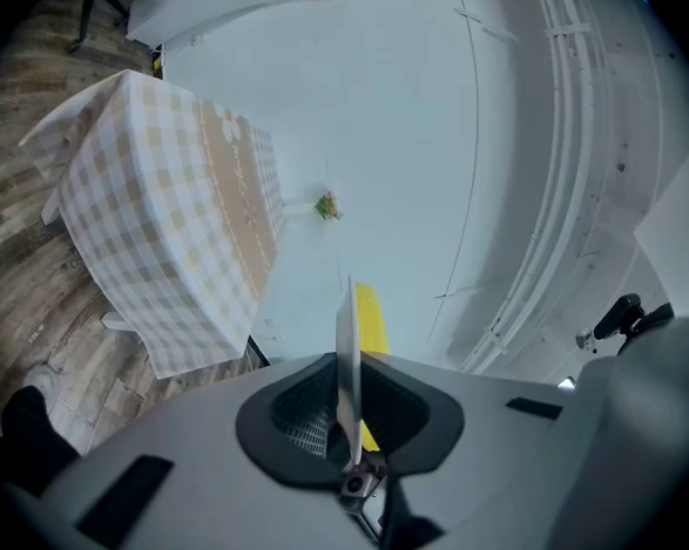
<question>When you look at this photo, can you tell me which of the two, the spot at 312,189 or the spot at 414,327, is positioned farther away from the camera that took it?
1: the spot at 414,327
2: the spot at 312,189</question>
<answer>1: the spot at 414,327</answer>
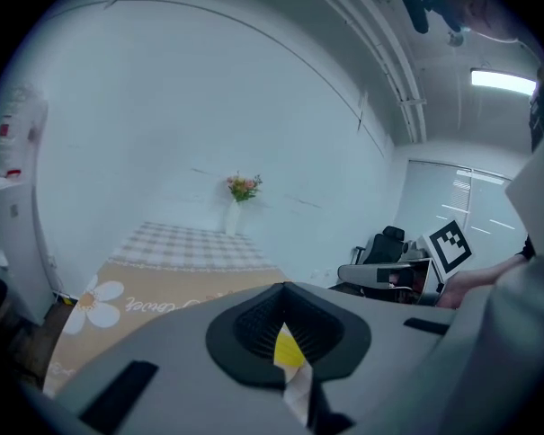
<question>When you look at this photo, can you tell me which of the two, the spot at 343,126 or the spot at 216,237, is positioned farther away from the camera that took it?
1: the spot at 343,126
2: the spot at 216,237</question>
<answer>1: the spot at 343,126</answer>
